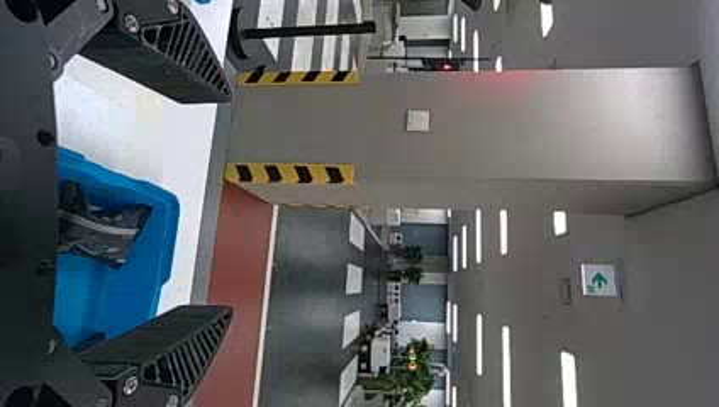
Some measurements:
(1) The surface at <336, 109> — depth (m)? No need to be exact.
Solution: 2.24 meters
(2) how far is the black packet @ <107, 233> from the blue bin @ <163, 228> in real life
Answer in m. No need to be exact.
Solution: 0.06 meters
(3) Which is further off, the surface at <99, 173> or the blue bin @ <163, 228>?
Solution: the blue bin @ <163, 228>
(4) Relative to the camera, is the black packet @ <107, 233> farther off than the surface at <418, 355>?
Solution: nope
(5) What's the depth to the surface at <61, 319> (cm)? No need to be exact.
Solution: 44 centimeters
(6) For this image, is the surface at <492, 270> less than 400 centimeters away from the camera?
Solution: nope
